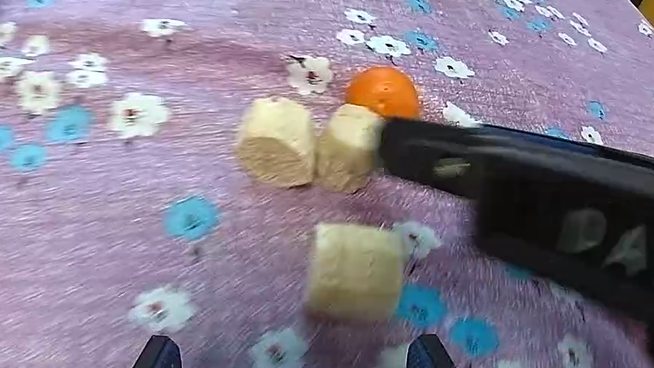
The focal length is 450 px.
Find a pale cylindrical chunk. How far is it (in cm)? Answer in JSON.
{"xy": [358, 263], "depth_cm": 14.3}
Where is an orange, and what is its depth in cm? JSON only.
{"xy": [382, 91], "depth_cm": 19.2}
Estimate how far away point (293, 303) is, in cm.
16.2
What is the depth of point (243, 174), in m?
0.188
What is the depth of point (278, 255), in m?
0.172
